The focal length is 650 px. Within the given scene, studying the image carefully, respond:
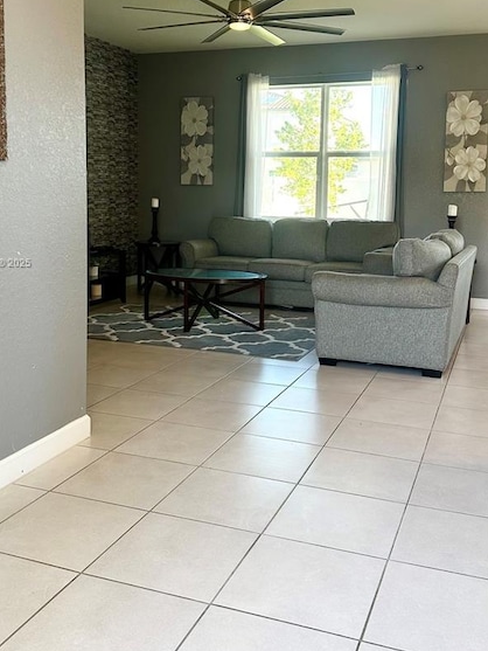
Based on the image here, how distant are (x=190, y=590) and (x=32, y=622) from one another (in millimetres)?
444

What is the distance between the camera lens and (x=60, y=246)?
280cm

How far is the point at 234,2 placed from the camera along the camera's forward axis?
4.42 meters

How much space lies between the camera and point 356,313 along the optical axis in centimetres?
424

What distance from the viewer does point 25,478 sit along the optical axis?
2719 millimetres

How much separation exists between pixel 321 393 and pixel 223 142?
433cm

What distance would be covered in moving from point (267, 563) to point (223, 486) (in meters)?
0.55

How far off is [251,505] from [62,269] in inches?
49.9

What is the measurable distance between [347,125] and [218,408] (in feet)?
14.3

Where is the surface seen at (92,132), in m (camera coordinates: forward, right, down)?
(6.87, -1.63, -2.07)

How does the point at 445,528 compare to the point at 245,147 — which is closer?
the point at 445,528

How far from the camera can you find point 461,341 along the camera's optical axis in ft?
17.2

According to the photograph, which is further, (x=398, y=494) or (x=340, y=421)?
(x=340, y=421)

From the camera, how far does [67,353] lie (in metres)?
2.96

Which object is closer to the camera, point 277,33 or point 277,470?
point 277,470

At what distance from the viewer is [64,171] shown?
278 cm

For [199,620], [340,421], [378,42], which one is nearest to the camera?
[199,620]

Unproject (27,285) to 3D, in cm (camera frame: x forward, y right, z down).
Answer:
(264, -87, -16)

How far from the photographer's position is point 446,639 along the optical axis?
181 centimetres

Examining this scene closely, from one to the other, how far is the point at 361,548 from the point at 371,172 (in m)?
5.08

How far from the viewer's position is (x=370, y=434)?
3.24 meters

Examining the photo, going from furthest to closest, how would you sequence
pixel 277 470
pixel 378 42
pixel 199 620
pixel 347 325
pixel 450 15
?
pixel 378 42
pixel 450 15
pixel 347 325
pixel 277 470
pixel 199 620

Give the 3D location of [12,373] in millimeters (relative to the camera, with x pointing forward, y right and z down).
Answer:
(2628, -919, 185)
